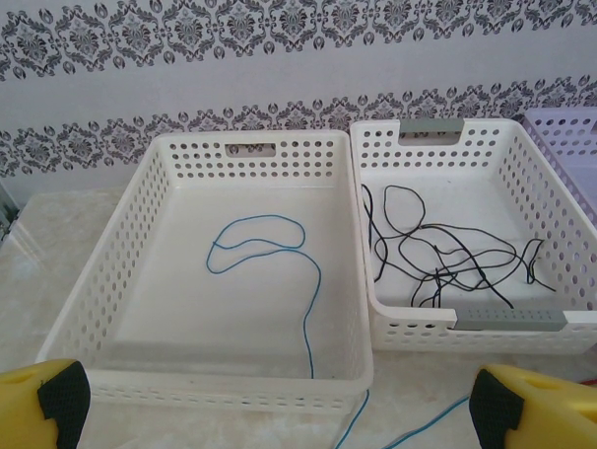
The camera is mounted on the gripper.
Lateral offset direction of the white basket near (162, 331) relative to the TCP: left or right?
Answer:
Left.
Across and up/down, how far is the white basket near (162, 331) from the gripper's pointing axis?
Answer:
Left: 4.7 inches and down: 7.3 inches.
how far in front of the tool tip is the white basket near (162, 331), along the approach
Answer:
Roughly 9.7 inches.
